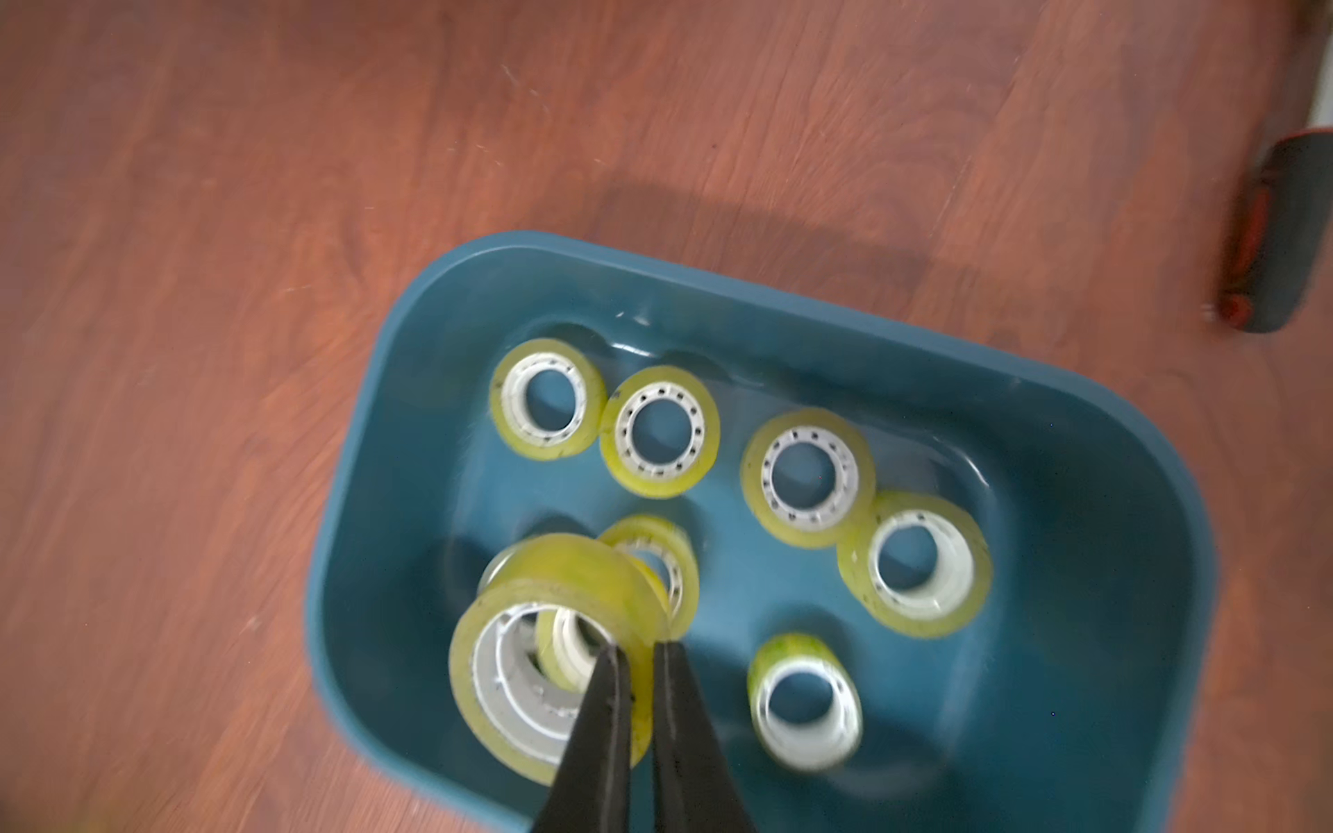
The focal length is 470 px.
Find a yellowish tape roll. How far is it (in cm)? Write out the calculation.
Location: (927, 611)
Edge pixels: (877, 619), (961, 510)
Apparent size = √((961 − 877)² + (619 − 510)²) = 138 px
Real size ≈ 4.8 cm
Distance = focal length × real size / apparent size = 470 × 4.8 / 138 = 16.3 cm
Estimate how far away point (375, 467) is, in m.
0.16
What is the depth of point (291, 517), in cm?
22.5
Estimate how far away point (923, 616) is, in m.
0.17
